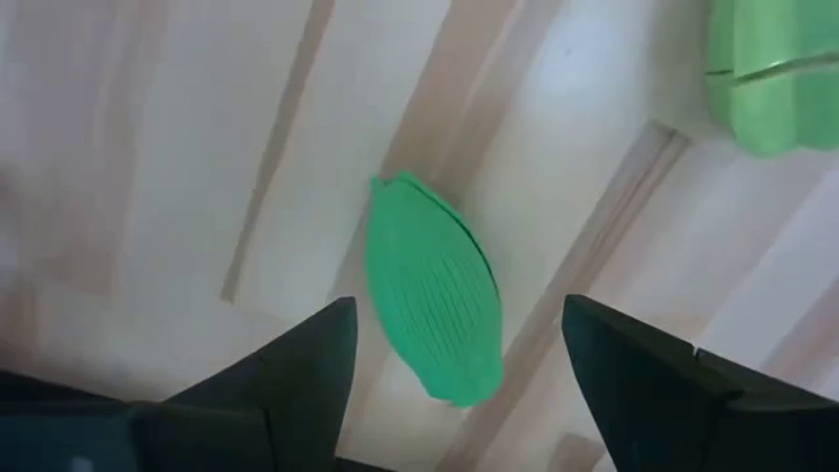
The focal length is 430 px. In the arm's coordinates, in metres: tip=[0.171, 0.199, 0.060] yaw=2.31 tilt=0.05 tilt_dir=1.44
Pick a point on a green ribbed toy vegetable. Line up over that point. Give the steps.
Green ribbed toy vegetable: pixel (429, 274)
Going straight down, the gripper lands at: (446, 241)
Error right in the image ≈ -0.007 m
Error up in the image ≈ -0.010 m
Image right, in the arm's axes = (cos(yaw), sin(yaw)) = (cos(2.31), sin(2.31)) = (-0.674, 0.739)
Image up, in the arm's axes = (-sin(yaw), cos(yaw)) = (-0.739, -0.674)
Move = error right × image right + error up × image up = -0.007 × (-0.674, 0.739) + (-0.010) × (-0.739, -0.674) = (0.012, 0.002) m
Goal = tip + move = (0.171, 0.199) + (0.012, 0.002) = (0.183, 0.201) m
Distance to move = √(0.012² + 0.002²) = 0.012 m
Lined up already (within 0.02 m)? 0.012 < 0.02, so yes
